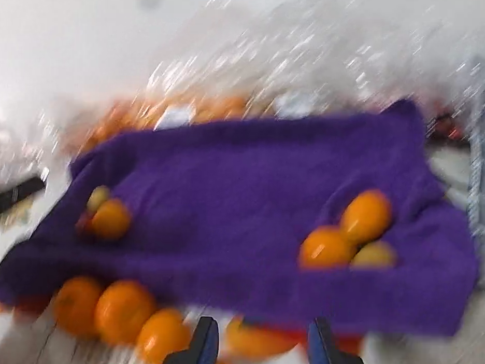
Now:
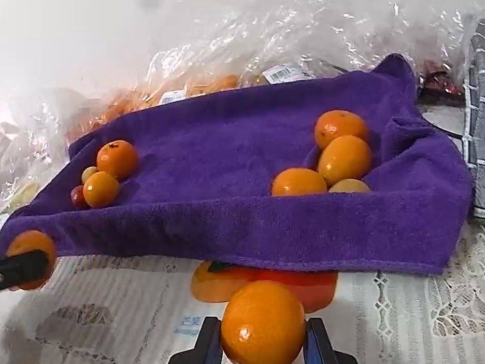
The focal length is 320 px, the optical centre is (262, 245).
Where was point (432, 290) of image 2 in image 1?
[443, 350]
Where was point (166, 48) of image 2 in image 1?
[169, 60]
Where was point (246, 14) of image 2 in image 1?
[256, 33]
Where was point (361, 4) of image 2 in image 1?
[377, 41]
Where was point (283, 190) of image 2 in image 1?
[312, 259]
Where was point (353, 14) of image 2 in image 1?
[366, 50]
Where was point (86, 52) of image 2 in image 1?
[83, 56]
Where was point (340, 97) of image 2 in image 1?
[351, 136]
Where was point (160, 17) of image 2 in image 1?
[164, 27]
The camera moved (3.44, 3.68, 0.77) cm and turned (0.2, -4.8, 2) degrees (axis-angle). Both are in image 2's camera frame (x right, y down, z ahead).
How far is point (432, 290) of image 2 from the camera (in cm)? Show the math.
In image 1: (443, 350)
Lens distortion: too large to triangulate
Estimated depth ≈ 14.2 cm
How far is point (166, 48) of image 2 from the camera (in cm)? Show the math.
In image 1: (169, 60)
Lens distortion: too large to triangulate
Estimated depth ≈ 40.2 cm
